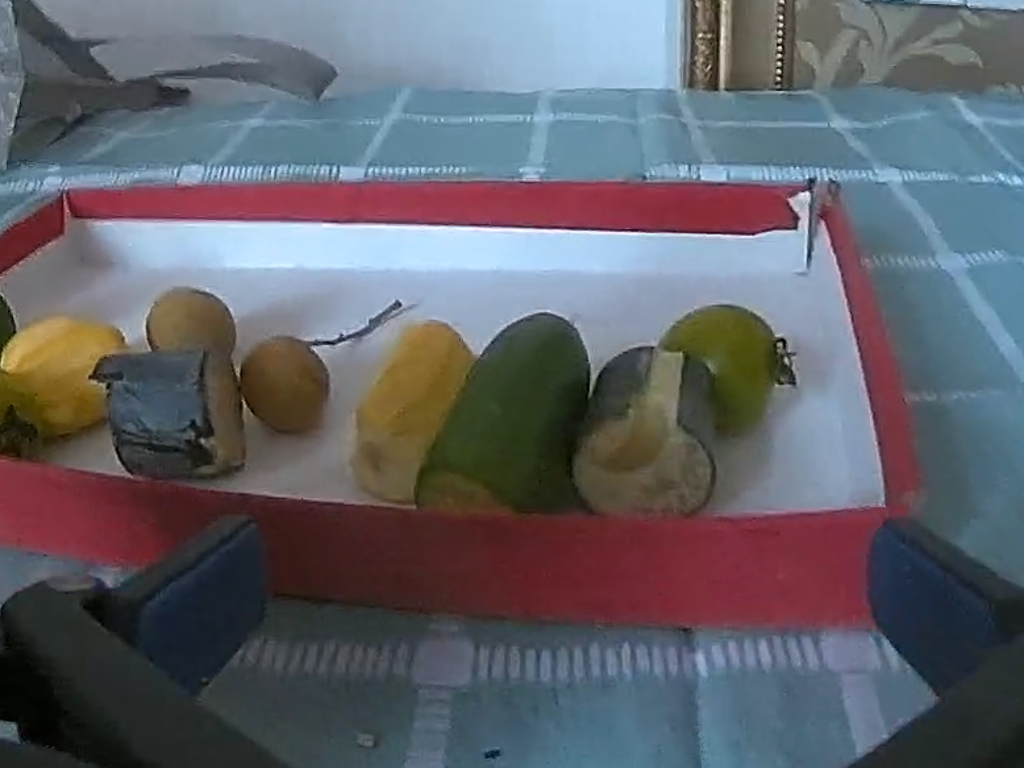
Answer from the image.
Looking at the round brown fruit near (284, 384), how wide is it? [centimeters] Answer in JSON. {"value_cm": 2.5}
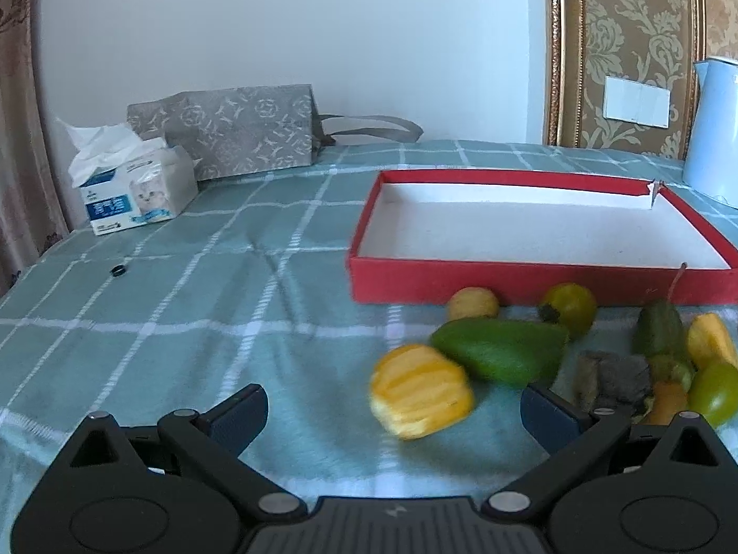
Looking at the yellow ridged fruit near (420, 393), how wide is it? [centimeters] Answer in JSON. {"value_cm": 4.5}
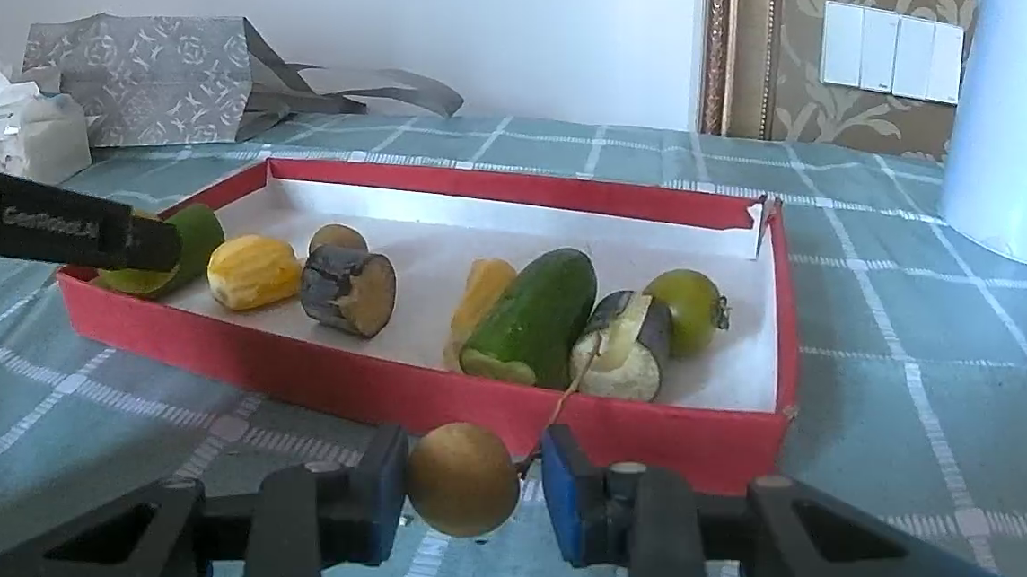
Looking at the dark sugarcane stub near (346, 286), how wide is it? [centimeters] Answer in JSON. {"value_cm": 4.1}
